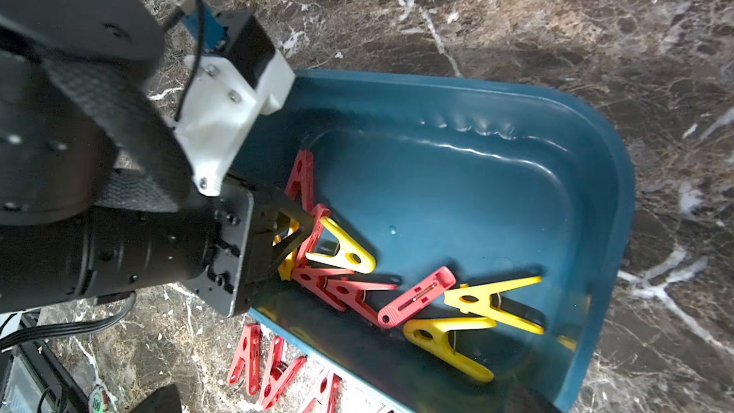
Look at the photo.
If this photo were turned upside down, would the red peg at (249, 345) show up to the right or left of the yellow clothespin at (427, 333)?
Right
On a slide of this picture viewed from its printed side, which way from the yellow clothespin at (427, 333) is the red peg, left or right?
Left
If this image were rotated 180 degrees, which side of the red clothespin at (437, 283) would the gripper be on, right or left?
Right
